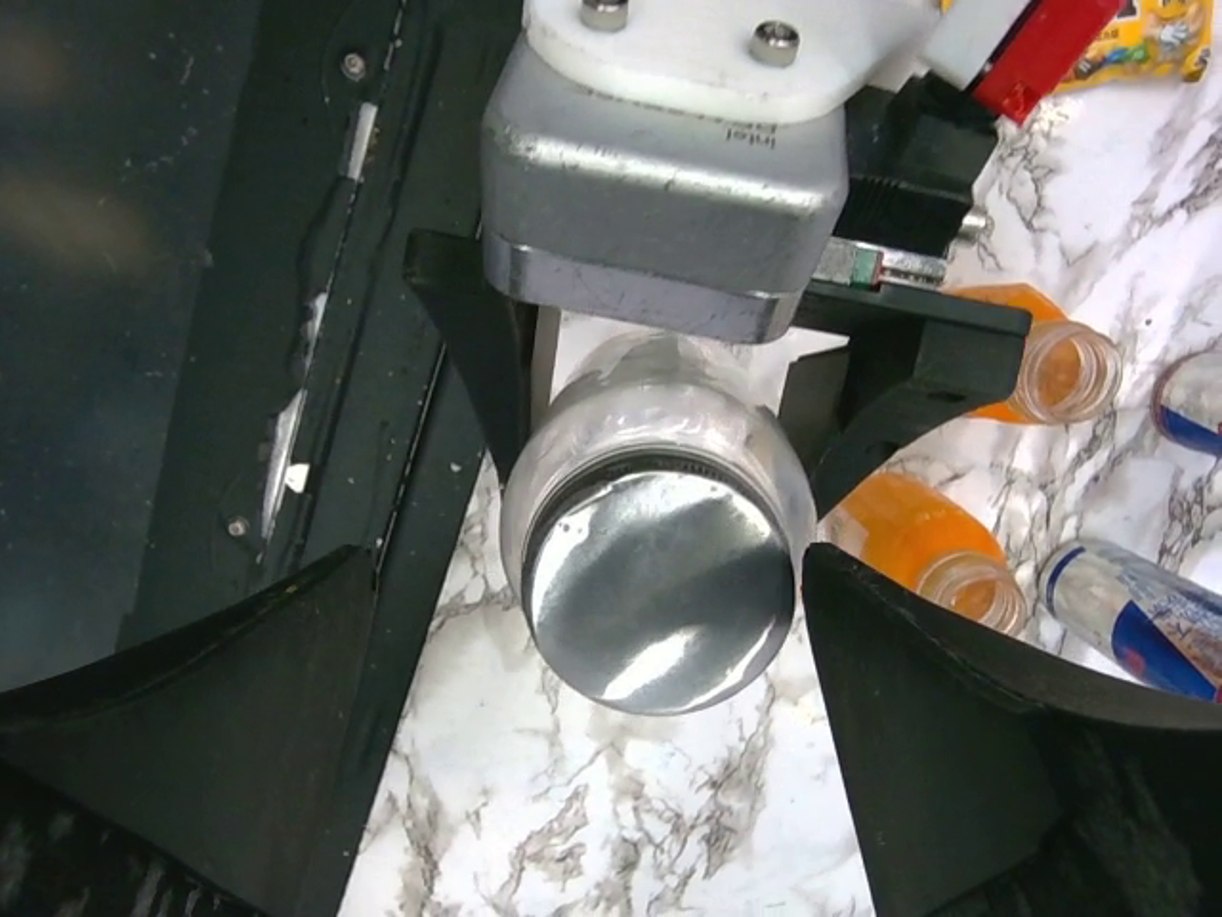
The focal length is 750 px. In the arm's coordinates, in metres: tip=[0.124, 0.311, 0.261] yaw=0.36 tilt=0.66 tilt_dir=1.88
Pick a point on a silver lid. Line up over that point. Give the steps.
Silver lid: pixel (659, 591)
Going straight down, the gripper lands at: (585, 561)
Offset right in the image ≈ 0.014 m
Offset up in the image ≈ -0.003 m
Image right, in the arm's axes = (cos(yaw), sin(yaw)) = (cos(0.36), sin(0.36)) = (0.936, 0.352)
Image up, in the arm's axes = (-sin(yaw), cos(yaw)) = (-0.352, 0.936)
Move = offset right * image right + offset up * image up = 0.014 * (0.936, 0.352) + (-0.003) * (-0.352, 0.936) = (0.014, 0.002) m
Target = tip + move = (0.124, 0.311) + (0.014, 0.002) = (0.138, 0.313) m
Distance to move = sqrt(0.014^2 + 0.002^2) = 0.014 m
Lined up already (within 0.02 m)? 0.014 < 0.02, so yes
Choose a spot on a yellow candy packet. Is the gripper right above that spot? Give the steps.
Yellow candy packet: pixel (1156, 39)
Going straight down, the gripper lands at: (585, 561)
Offset right in the image ≈ 0.259 m
Offset up in the image ≈ 0.163 m
Image right, in the arm's axes = (cos(yaw), sin(yaw)) = (cos(0.36), sin(0.36)) = (0.936, 0.352)
Image up, in the arm's axes = (-sin(yaw), cos(yaw)) = (-0.352, 0.936)
Move = offset right * image right + offset up * image up = 0.259 * (0.936, 0.352) + 0.163 * (-0.352, 0.936) = (0.185, 0.244) m
Target = tip + move = (0.124, 0.311) + (0.185, 0.244) = (0.309, 0.555) m
Distance to move = sqrt(0.185^2 + 0.244^2) = 0.306 m
Lined up (within 0.02 m)? 0.306 >= 0.02, so no
